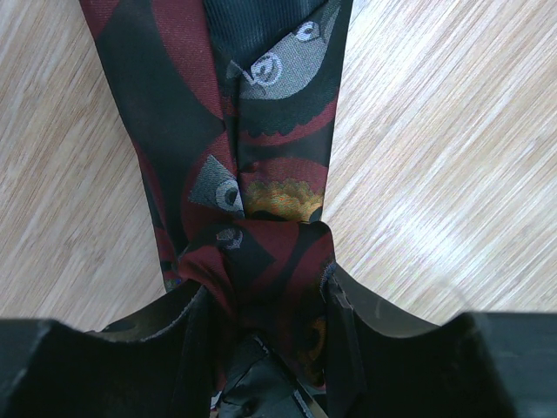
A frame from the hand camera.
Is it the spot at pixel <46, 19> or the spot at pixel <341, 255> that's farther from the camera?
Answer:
The spot at pixel <341, 255>
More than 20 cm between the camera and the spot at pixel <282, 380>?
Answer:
No
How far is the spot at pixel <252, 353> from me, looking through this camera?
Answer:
Roughly 11.8 cm
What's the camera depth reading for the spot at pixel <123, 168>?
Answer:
Roughly 12.7 cm
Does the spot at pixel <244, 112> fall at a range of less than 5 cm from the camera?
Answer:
No
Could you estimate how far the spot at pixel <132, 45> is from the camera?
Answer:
Roughly 10.3 cm
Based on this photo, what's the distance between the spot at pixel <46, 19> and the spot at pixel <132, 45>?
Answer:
Roughly 2.7 cm
